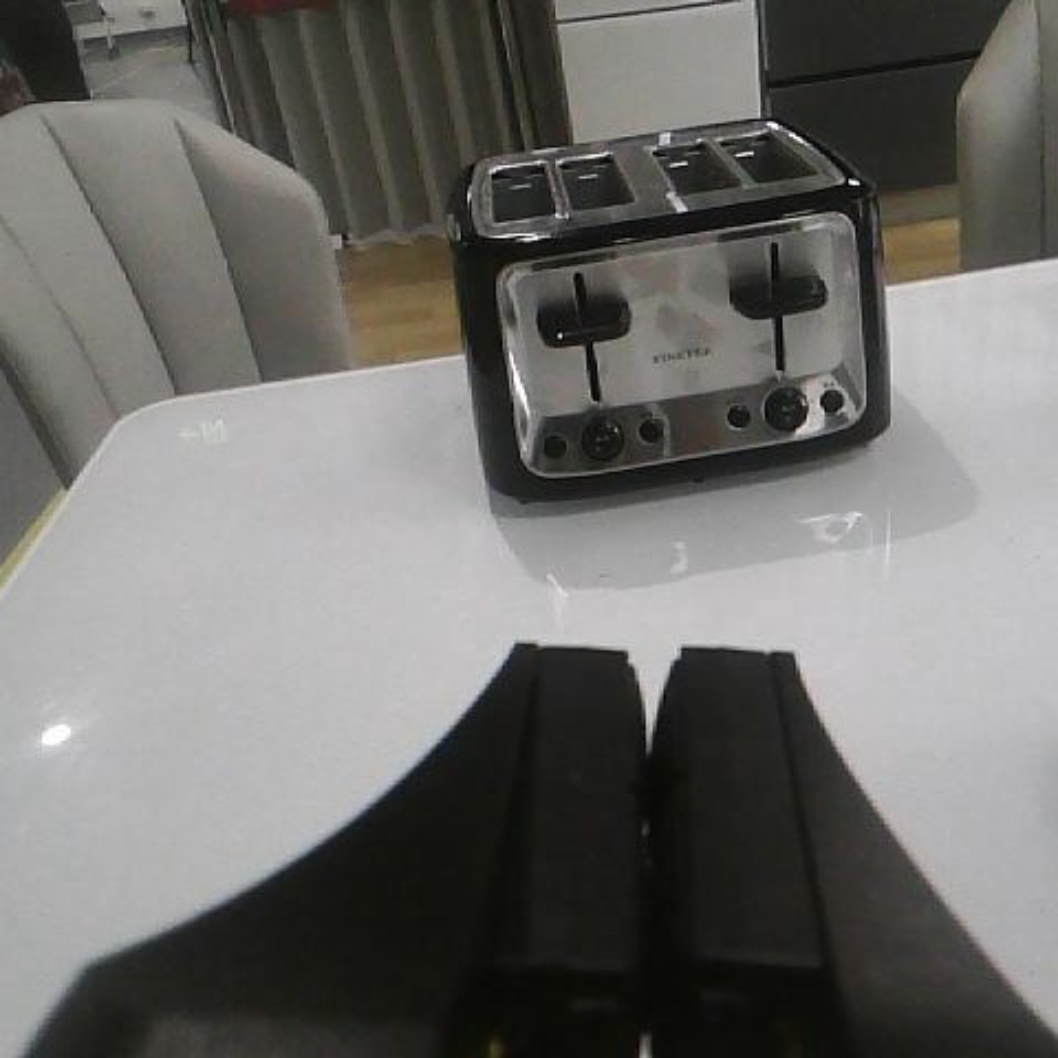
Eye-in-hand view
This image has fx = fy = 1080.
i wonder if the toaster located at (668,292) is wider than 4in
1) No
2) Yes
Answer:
2
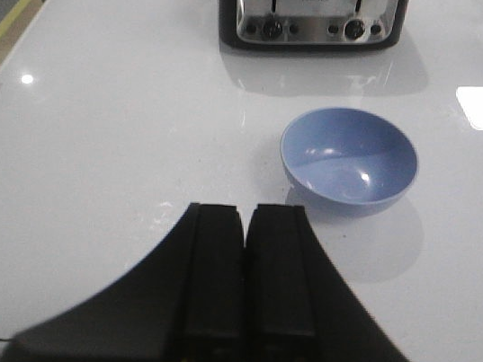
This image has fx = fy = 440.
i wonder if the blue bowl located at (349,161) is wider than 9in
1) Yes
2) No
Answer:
2
